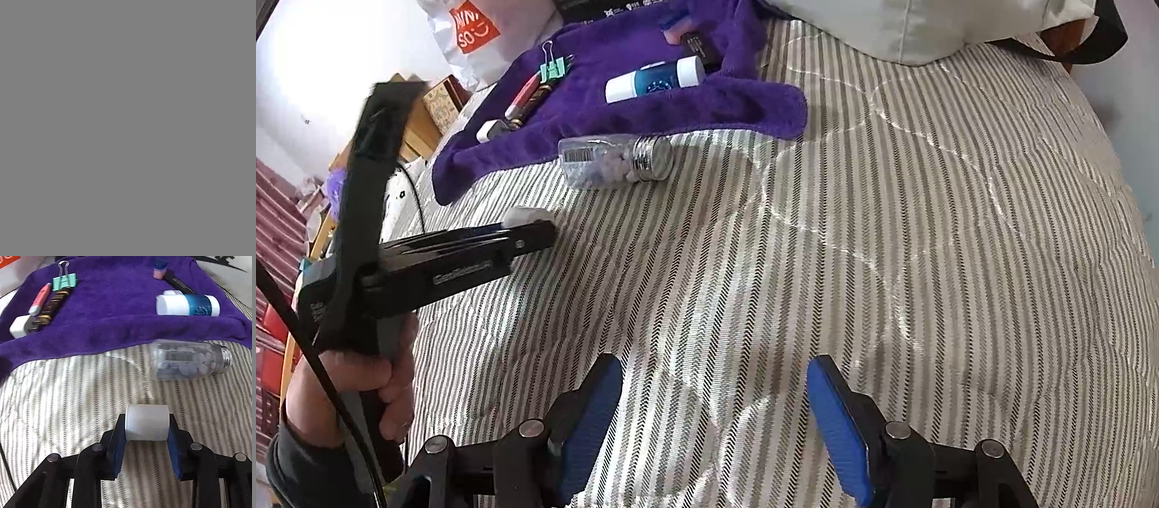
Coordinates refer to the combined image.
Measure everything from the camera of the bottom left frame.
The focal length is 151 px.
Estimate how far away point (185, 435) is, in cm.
9.1
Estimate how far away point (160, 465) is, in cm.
11.5
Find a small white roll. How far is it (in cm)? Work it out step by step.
Pixel: (146, 422)
Opposite edges: (125, 422), (169, 422)
Size in the image = 169 - 125 = 44 px
Actual size ~ 3.1 cm
Depth = focal length * actual size / size in the image = 151 * 3.1 / 44 = 10.6 cm
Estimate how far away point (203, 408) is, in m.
0.141
